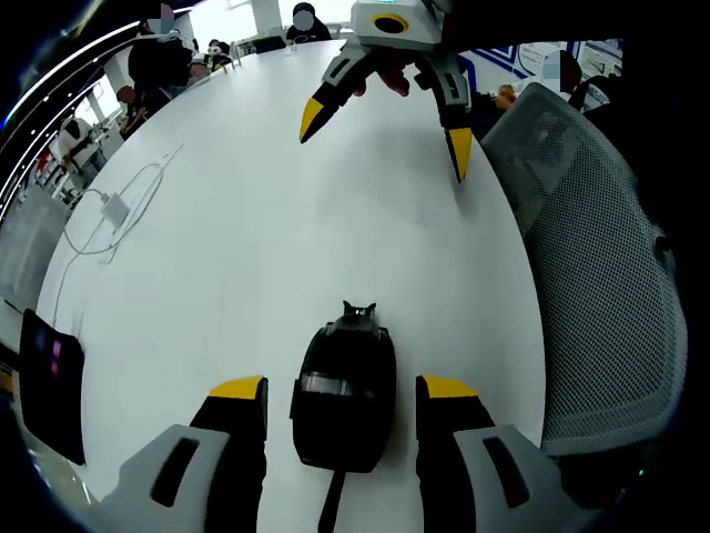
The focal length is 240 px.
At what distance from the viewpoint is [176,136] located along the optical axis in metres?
0.417

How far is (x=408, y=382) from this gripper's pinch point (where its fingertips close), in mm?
76

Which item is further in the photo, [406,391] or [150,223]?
[150,223]

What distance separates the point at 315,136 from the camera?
323mm

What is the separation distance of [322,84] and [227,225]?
18.8 cm

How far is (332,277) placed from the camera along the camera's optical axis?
0.211 metres

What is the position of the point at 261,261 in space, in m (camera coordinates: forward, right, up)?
(0.222, -0.088, 0.009)

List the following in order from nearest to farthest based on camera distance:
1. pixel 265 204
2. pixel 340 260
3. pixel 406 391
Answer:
pixel 406 391, pixel 340 260, pixel 265 204

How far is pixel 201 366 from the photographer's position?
0.174 m

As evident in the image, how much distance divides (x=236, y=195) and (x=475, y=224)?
0.291 meters

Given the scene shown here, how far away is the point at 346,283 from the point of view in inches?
8.19

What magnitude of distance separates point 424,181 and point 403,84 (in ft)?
0.394

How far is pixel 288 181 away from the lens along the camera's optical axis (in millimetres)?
273

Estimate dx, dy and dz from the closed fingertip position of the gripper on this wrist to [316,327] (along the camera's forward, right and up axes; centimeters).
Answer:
(7.7, -3.1, 1.1)

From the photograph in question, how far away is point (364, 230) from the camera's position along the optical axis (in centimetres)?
23.2

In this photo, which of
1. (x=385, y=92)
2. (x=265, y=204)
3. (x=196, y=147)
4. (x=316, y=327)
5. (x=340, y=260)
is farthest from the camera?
(x=385, y=92)

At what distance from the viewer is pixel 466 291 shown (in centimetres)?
19.9

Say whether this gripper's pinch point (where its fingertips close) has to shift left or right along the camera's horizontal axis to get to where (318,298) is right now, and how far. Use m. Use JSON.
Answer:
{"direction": "left", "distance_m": 0.031}

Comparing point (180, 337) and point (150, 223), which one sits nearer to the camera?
point (180, 337)

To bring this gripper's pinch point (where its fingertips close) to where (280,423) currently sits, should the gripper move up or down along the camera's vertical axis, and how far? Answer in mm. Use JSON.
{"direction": "down", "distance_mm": 66}

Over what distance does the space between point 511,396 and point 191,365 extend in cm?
30.0

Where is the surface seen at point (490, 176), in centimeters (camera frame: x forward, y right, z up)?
(26.5, 19.5, 13.1)

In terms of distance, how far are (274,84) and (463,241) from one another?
676 mm

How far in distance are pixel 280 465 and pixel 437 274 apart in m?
0.220

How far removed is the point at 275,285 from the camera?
0.689 feet

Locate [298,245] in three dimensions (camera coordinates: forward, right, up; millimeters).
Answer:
(228, -50, 24)

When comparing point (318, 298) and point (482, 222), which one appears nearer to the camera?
point (318, 298)
